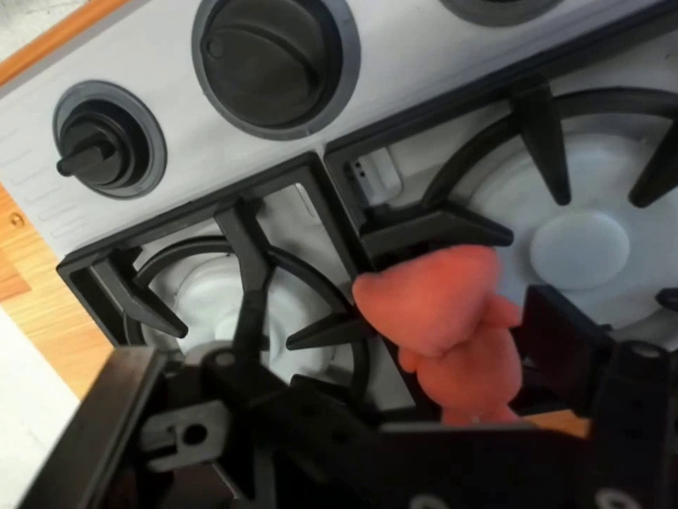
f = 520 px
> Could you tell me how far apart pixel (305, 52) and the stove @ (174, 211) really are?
3.5 inches
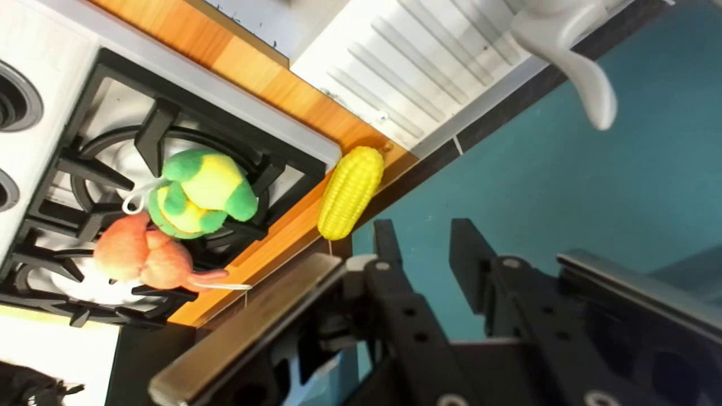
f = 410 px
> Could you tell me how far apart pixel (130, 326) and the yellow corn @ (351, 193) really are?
11.4 inches
